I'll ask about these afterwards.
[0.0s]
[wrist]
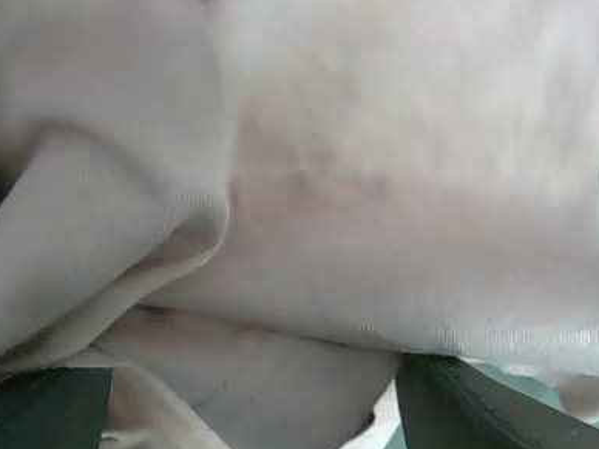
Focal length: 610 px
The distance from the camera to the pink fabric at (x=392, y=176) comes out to five inches.
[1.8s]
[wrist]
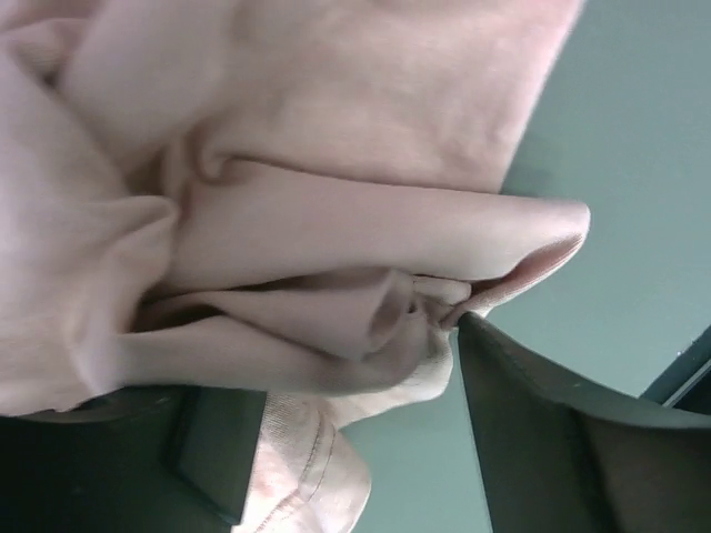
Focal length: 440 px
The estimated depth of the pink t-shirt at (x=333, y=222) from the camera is four inches.
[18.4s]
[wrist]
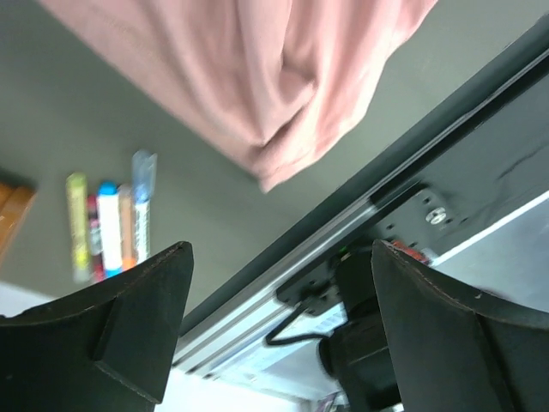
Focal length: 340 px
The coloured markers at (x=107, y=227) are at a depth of eleven inches.
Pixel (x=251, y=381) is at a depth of twenty inches.
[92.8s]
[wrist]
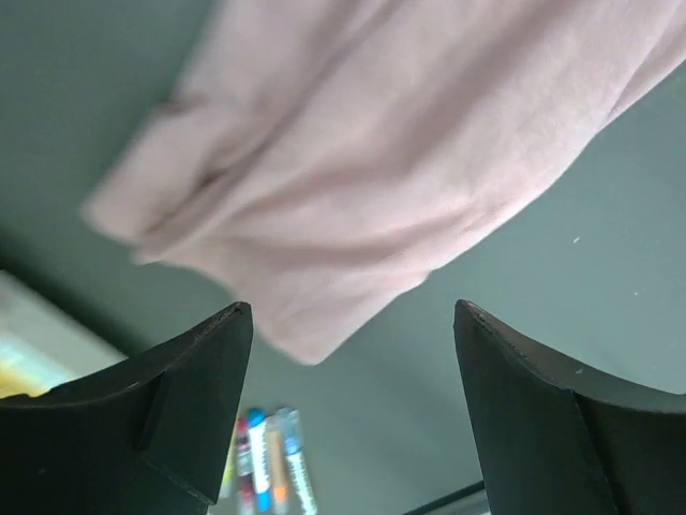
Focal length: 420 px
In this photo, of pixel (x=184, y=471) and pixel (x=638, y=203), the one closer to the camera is pixel (x=184, y=471).
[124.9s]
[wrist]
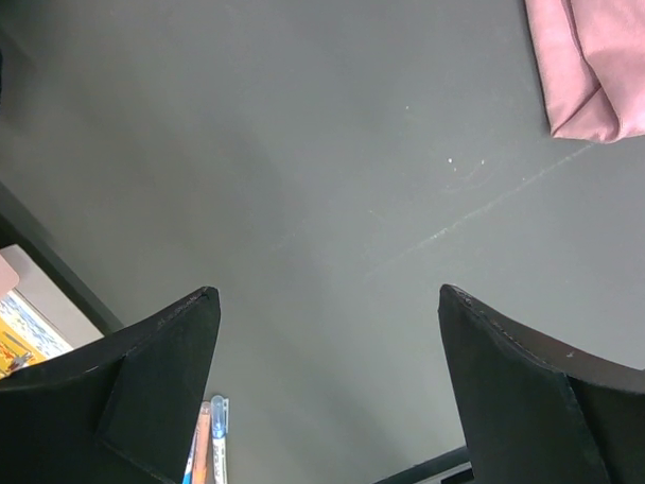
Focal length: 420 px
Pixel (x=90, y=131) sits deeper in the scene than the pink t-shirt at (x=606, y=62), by two inches.
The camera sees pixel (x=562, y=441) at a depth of three inches.
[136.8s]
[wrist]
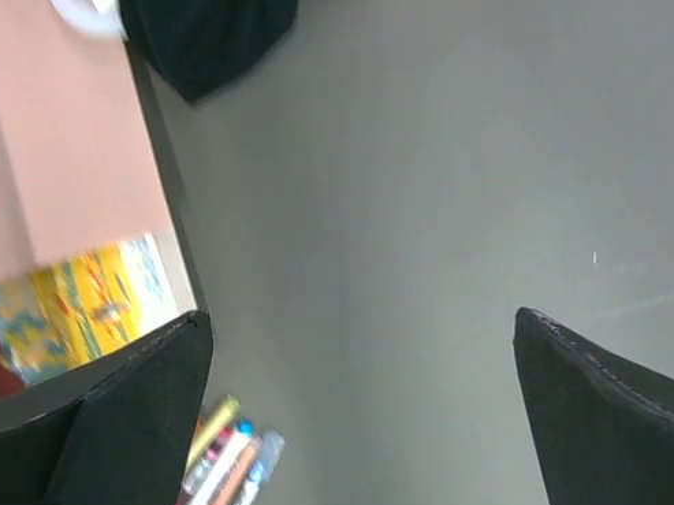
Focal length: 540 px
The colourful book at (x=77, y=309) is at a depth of fifteen inches.
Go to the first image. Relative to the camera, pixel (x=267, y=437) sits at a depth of five inches.
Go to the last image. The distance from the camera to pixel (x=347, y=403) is sixteen inches.
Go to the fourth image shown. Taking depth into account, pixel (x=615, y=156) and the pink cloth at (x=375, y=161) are four inches apart.
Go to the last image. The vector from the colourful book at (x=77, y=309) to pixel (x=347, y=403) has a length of eight inches.
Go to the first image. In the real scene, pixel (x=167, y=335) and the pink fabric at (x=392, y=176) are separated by two inches, point to point.
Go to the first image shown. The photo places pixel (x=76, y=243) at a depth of four inches.
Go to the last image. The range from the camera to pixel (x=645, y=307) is fifteen inches.
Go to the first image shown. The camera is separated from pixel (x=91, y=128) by four inches.
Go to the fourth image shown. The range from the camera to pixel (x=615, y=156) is eight inches.
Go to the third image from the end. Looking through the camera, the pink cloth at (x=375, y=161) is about eight inches away.
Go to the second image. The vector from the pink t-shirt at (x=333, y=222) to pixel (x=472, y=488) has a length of six inches.
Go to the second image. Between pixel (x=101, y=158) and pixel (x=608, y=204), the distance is five inches.
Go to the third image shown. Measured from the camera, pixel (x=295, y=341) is thirteen inches away.
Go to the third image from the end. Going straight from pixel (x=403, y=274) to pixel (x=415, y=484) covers nine inches.
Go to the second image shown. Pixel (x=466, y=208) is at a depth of four inches.
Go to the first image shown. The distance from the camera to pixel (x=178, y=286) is five inches.
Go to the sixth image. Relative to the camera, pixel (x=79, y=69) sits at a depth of fifteen inches.
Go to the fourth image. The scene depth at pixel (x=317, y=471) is fourteen inches.
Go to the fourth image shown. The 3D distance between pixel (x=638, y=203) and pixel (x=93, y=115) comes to eleven inches.
